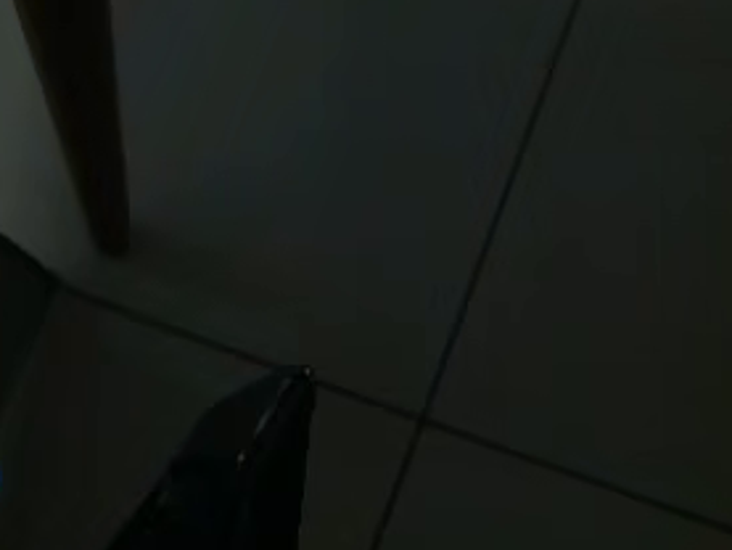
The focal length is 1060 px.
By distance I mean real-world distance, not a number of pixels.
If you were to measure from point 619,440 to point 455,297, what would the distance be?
5.80 inches

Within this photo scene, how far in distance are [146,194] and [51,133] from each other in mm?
91

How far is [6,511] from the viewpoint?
2.356ft

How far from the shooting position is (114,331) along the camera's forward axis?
744 mm

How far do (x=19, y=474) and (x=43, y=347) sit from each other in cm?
8.6

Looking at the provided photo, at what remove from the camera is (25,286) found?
28.46 inches

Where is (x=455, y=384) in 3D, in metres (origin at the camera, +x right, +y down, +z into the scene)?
(0.062, 0.074, 0.710)

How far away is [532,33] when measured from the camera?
0.788m

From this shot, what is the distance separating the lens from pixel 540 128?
0.764 metres

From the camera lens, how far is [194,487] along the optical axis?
8.4 centimetres

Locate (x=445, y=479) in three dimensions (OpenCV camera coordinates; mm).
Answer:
(53, 135, 694)

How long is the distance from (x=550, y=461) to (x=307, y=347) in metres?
0.181

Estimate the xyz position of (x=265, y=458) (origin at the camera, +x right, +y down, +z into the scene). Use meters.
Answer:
(-0.008, 0.015, 0.090)

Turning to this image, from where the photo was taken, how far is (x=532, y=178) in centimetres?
75.2

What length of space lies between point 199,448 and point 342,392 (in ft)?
2.063

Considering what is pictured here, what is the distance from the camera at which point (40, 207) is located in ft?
2.551

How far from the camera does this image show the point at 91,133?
24.01 inches
